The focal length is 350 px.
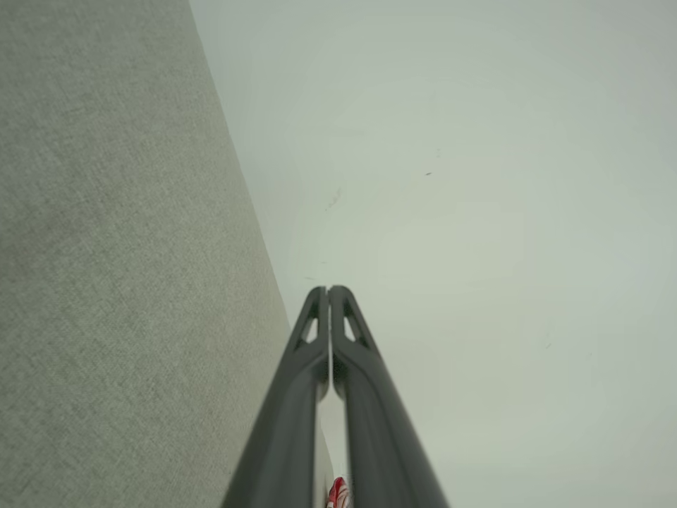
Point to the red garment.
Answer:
(338, 494)

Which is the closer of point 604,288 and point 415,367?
point 604,288

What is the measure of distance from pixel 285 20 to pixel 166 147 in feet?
1.148

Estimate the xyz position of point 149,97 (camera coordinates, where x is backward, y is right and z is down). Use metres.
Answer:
(-0.203, -0.118, -0.098)

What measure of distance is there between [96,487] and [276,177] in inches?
19.47

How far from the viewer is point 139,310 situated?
6.72 inches

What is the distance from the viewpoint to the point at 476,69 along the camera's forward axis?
48.4 cm

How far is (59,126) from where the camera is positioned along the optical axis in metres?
0.138

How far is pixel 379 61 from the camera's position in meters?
0.481

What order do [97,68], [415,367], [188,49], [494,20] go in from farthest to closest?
[415,367] → [494,20] → [188,49] → [97,68]

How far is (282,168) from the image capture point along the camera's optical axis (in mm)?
567

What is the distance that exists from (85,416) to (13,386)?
34mm

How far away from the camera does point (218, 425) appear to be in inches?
9.03

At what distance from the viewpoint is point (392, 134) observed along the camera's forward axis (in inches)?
21.01

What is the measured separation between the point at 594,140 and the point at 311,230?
18.27 inches

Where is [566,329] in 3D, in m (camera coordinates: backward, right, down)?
(-0.718, 0.458, 0.153)

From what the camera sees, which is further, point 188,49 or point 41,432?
point 188,49

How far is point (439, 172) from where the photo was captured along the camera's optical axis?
0.565 meters
